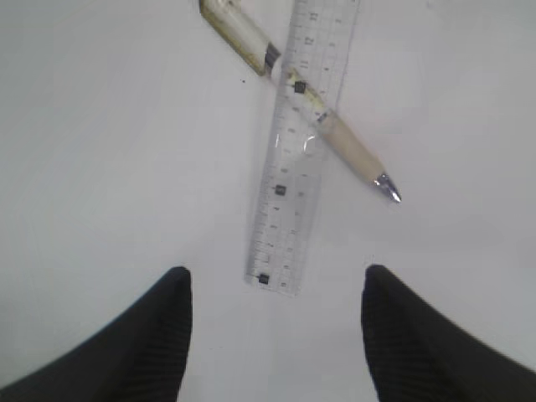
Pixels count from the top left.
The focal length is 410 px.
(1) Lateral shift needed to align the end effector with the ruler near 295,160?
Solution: Relative to the jaws, the side-to-side position of the ruler near 295,160 is 1.0 cm right.
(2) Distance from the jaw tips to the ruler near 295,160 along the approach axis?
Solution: For the fingertips to be even with the ruler near 295,160, the arm must advance 9.6 cm.
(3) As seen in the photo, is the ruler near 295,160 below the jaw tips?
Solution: No.
